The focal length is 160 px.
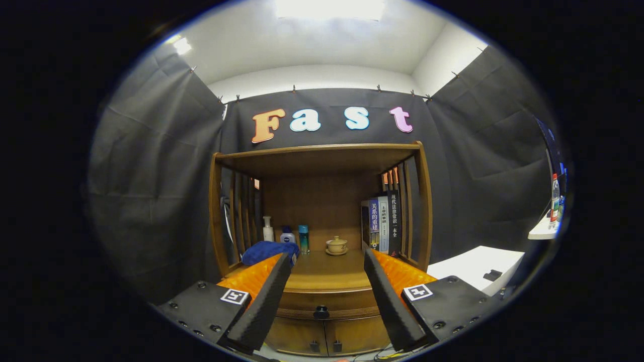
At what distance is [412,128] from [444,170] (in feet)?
1.665

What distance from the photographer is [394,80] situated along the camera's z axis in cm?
164.6

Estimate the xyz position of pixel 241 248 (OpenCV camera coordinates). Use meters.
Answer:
(-0.302, 0.246, 0.493)

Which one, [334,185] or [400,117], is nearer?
[334,185]

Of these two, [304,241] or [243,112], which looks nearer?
[304,241]

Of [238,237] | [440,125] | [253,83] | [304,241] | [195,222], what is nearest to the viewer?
[238,237]

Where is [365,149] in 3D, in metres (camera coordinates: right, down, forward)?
(0.099, -0.112, 0.398)

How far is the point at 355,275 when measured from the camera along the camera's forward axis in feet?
1.373

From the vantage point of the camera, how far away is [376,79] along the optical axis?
162.7 centimetres

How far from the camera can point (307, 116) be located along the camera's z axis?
1.278 metres

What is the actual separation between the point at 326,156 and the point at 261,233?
0.493 metres

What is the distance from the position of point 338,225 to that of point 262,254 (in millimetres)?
358

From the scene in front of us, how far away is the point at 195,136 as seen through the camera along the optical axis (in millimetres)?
923

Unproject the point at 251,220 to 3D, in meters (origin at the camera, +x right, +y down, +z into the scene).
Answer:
(-0.300, 0.152, 0.607)

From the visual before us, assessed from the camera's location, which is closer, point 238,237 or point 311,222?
point 238,237

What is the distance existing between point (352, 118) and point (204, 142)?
125.6 cm

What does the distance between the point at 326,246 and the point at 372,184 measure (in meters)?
0.383

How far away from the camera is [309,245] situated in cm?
69.9

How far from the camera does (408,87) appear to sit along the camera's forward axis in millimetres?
1616

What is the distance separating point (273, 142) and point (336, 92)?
2.746 ft

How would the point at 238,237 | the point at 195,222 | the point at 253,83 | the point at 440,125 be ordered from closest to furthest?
1. the point at 238,237
2. the point at 195,222
3. the point at 440,125
4. the point at 253,83

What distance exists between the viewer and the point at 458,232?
0.985 m

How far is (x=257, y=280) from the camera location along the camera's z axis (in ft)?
0.310
